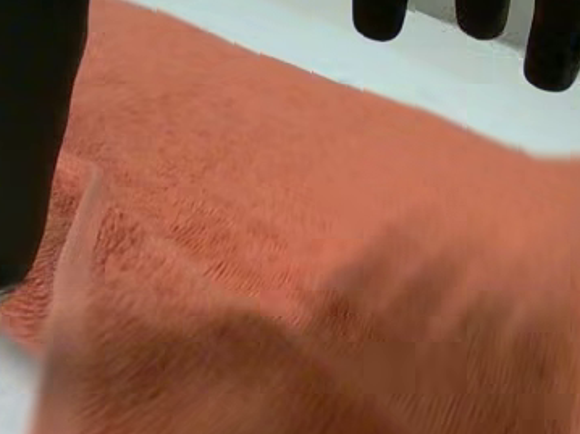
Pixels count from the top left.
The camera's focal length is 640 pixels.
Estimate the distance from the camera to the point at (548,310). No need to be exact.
10in
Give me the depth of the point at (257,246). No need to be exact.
10in
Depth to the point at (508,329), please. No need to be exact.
10in
